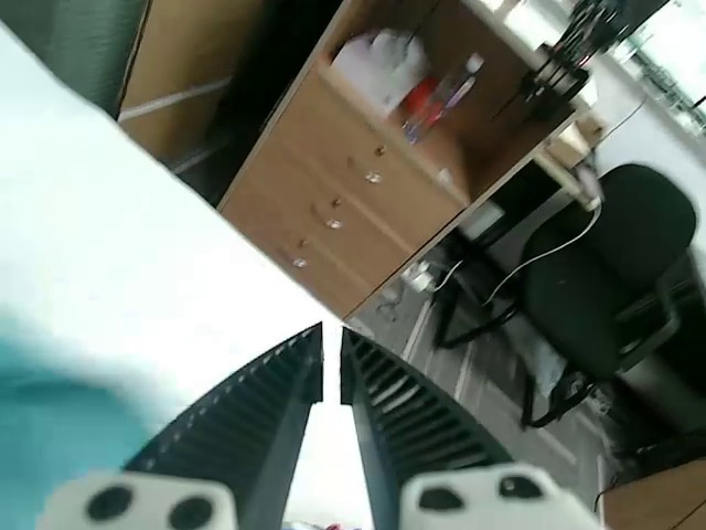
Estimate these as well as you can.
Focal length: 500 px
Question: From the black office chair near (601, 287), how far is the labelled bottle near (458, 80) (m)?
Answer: 1.1

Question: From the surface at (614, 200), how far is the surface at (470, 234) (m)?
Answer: 0.5

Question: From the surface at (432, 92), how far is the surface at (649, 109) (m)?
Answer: 0.9

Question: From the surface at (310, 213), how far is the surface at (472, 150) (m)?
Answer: 0.5

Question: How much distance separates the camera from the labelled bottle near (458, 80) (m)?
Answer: 1.2

